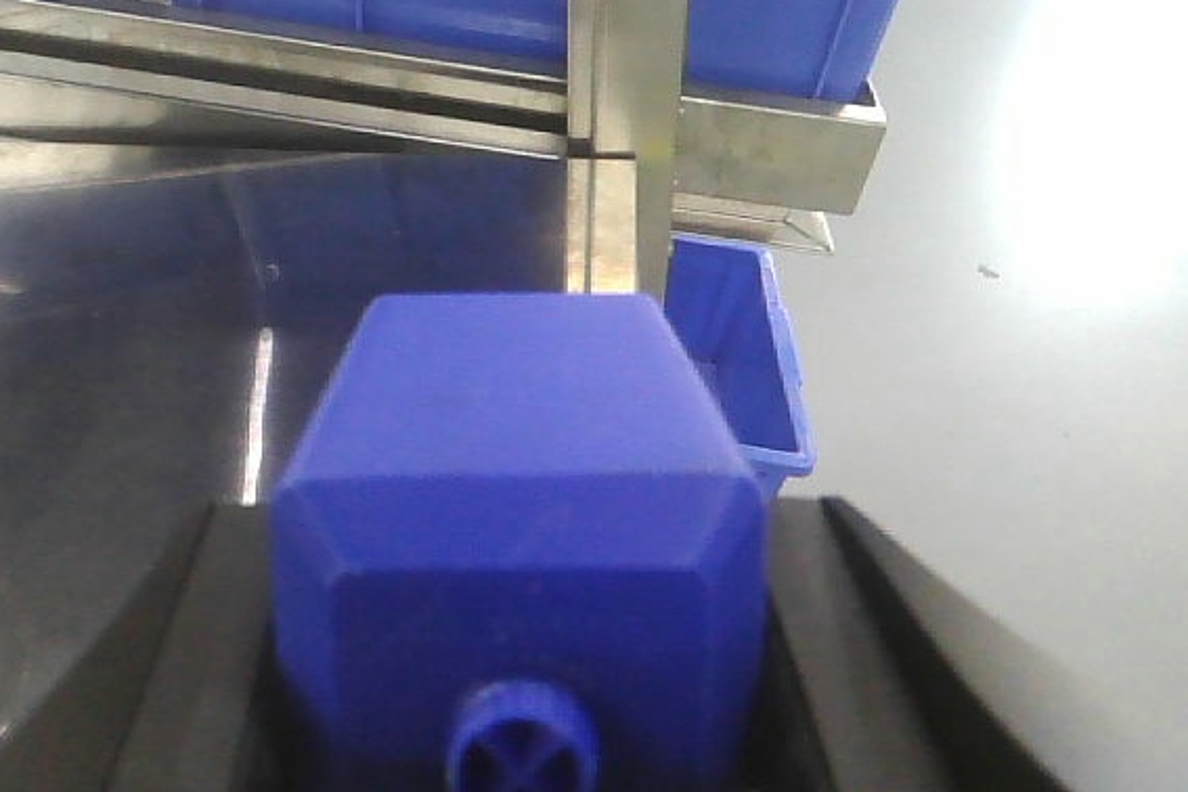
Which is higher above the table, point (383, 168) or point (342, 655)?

Point (342, 655).

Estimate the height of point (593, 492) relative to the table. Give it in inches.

9.7 inches.

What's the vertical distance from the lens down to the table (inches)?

12.0 inches.

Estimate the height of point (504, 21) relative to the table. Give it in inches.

2.0 inches.

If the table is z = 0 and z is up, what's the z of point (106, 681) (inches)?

9.1 inches.

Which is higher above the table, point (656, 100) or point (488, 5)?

Point (488, 5).

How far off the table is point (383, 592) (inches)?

9.6 inches.

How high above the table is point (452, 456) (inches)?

9.7 inches.

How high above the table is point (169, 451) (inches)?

0.0 inches.

